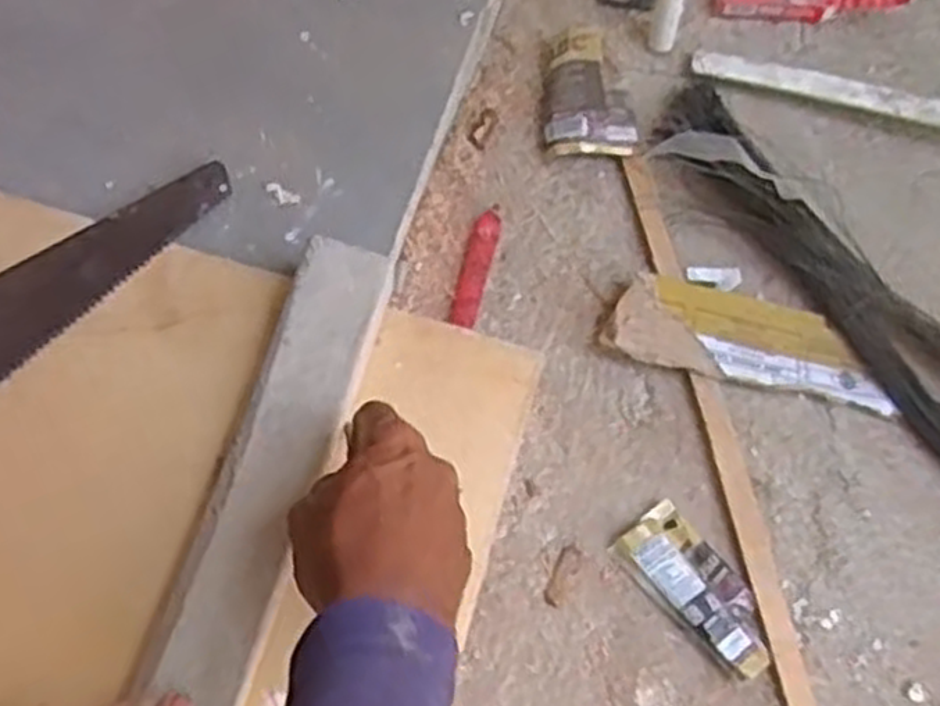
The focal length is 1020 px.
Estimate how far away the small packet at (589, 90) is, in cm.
79.0
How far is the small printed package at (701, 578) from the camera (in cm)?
65.5
